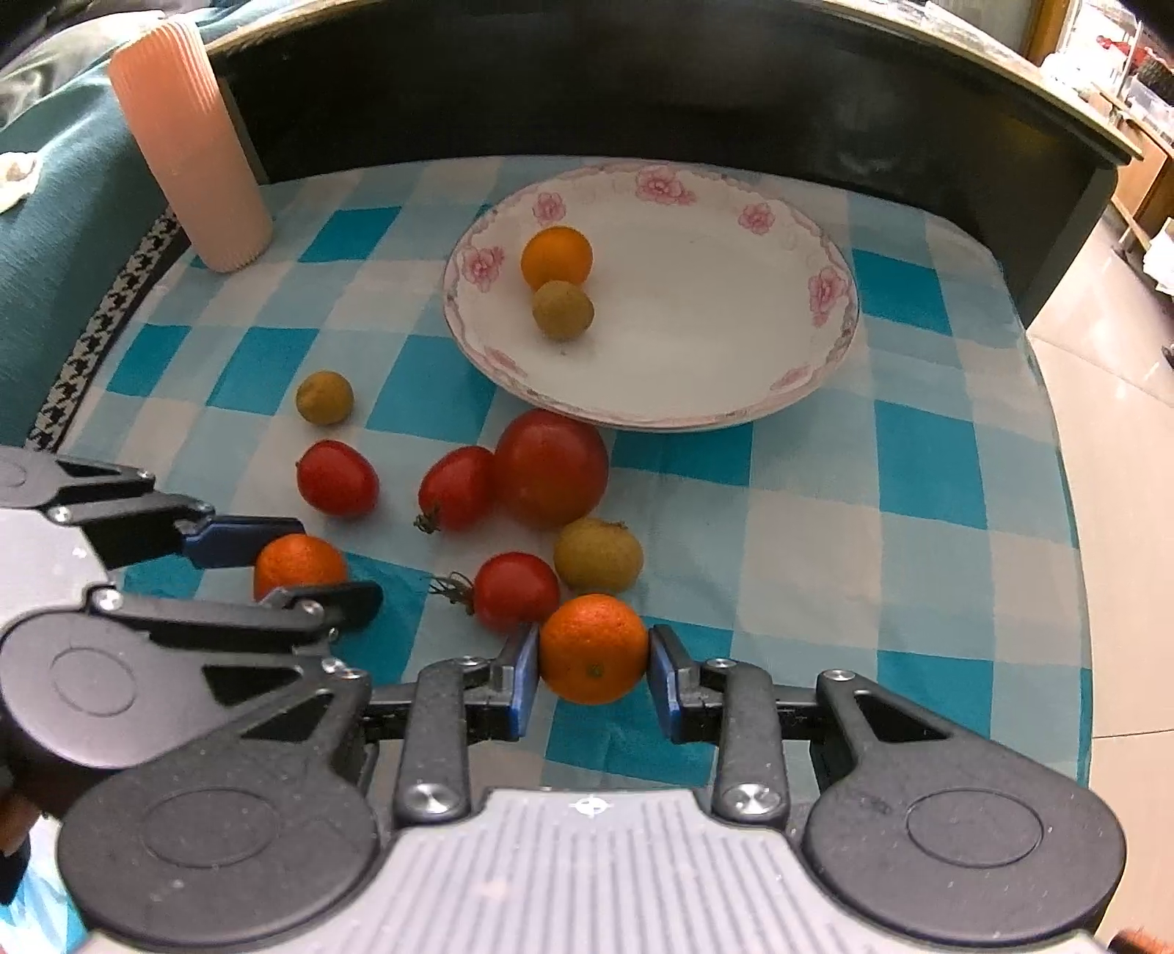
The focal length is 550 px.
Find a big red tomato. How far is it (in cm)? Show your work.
Position in the image: (548, 459)
Opposite edges: (495, 453), (605, 490)
Size in pixels = sqrt((605 - 495)^2 + (490 - 453)^2) = 116 px
Actual size: about 4.1 cm
Depth = focal length * actual size / size in pixels = 550 * 4.1 / 116 = 19.4 cm
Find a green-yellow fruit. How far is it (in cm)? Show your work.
Position in the image: (596, 555)
Opposite edges: (553, 553), (643, 556)
Size in pixels = sqrt((643 - 553)^2 + (556 - 553)^2) = 90 px
Actual size: about 3.0 cm
Depth = focal length * actual size / size in pixels = 550 * 3.0 / 90 = 18.3 cm
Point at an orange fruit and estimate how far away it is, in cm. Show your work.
Position in the image: (593, 647)
Opposite edges: (593, 594), (593, 704)
Size in pixels = 704 - 594 = 110 px
Actual size: about 2.8 cm
Depth = focal length * actual size / size in pixels = 550 * 2.8 / 110 = 14.0 cm
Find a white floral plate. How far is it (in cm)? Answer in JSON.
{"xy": [723, 296], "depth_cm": 24.3}
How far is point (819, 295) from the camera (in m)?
0.22
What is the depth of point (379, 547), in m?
0.21
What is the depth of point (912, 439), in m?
0.21
